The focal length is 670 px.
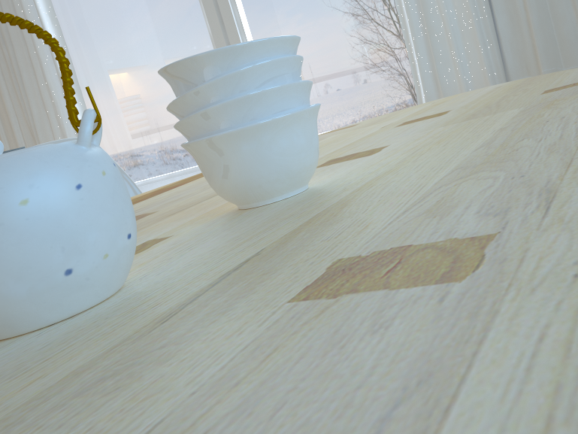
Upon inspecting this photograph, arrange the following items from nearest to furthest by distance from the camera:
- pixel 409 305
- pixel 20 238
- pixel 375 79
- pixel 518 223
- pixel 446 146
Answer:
pixel 409 305 < pixel 518 223 < pixel 20 238 < pixel 446 146 < pixel 375 79

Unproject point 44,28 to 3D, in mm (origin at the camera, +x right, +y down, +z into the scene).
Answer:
(-1348, -1043, 3692)

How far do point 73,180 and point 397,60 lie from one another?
8.87ft

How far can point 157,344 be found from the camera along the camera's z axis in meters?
0.32

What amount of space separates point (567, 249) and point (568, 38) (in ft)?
8.05

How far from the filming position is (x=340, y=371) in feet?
0.74

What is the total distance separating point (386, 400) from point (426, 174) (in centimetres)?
38

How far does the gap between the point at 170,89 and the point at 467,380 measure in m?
3.57

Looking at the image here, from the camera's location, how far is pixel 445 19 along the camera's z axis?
8.52 feet

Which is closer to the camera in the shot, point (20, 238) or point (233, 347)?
point (233, 347)

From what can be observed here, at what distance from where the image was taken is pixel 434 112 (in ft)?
4.00

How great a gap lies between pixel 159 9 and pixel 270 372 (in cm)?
352

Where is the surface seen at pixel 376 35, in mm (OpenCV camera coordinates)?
(397, -825, 2971)

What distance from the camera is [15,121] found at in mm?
3997

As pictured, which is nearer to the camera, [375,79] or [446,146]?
[446,146]

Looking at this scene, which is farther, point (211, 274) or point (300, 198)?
point (300, 198)

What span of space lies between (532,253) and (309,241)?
0.61 feet

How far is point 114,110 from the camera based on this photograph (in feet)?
12.6

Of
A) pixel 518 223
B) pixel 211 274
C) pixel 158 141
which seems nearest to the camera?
pixel 518 223

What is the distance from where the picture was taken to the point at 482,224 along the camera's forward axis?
1.15 feet

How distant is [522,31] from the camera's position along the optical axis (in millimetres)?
2495

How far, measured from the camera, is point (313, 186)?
0.70m

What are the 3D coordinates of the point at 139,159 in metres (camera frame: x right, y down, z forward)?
(-0.86, -0.33, 3.86)
